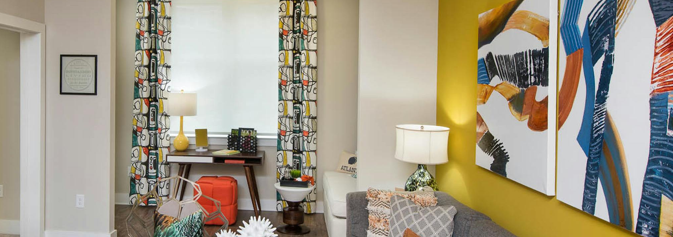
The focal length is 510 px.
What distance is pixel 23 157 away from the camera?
3.95 meters

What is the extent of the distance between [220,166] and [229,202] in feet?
2.05

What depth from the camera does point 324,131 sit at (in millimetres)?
5749

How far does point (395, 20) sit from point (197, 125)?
9.08 ft

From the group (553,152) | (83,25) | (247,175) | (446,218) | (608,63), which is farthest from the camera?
(247,175)

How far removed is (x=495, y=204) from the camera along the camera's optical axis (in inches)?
124

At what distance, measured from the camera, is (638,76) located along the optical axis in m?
1.90

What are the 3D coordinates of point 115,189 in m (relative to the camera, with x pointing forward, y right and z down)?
(5.79, -2.62, 0.85)

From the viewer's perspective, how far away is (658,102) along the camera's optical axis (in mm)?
1819

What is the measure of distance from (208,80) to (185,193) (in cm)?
130

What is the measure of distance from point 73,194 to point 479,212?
313cm

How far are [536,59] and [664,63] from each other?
80cm

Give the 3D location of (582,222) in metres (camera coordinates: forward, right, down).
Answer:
(2.32, 0.94, 0.40)

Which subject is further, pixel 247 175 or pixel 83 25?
pixel 247 175

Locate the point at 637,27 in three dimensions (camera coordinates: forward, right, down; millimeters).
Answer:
(1894, 961, -308)

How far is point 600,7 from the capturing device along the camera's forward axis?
2.09 metres

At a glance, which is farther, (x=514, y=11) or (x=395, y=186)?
(x=395, y=186)

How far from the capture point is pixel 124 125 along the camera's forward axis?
5.60m

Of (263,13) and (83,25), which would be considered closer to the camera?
(83,25)

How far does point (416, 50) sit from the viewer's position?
4.09 m

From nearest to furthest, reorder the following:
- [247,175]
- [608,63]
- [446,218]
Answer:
1. [608,63]
2. [446,218]
3. [247,175]

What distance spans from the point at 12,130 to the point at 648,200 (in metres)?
4.63

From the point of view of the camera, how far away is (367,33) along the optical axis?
4051 millimetres
